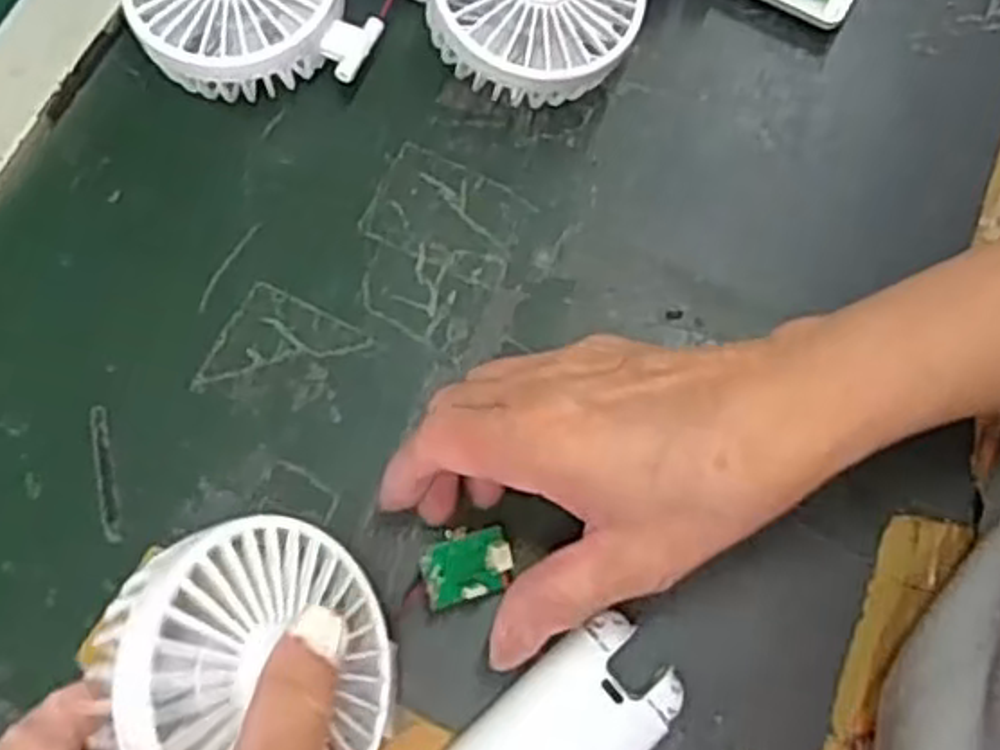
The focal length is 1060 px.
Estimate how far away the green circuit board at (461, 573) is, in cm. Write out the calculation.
Edges: (420, 579), (513, 551)
Real size ~ 3.3 cm
Size in the image = sqrt((513 - 420)**2 + (579 - 551)**2) = 97 px
Distance = focal length * real size / size in the image = 1060 * 3.3 / 97 = 36.1 cm
